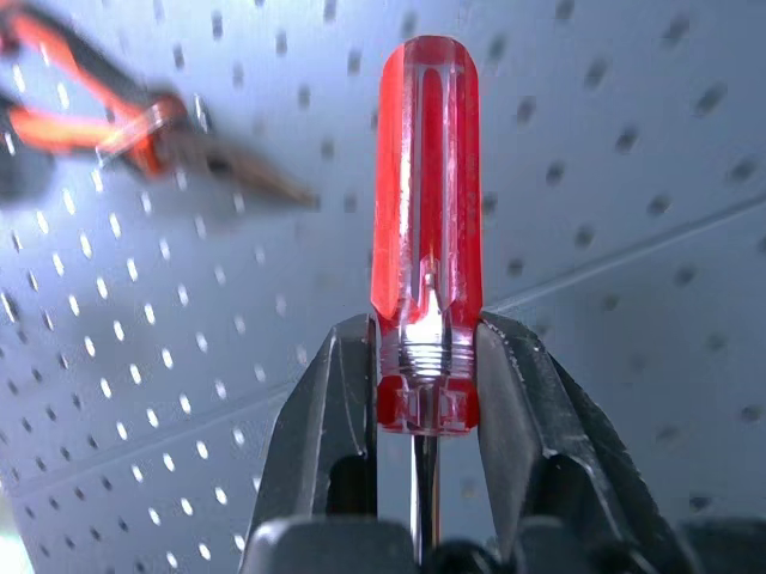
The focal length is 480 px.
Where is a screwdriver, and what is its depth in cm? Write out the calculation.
Pixel: (426, 244)
Endpoints: (371, 296), (481, 296)
Apparent size = 481 - 371 = 110 px
Physical size ~ 2.4 cm
Depth = focal length * physical size / apparent size = 480 * 2.4 / 110 = 10.5 cm
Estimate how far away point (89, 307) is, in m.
0.241
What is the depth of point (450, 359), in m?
0.095
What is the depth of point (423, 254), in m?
0.102
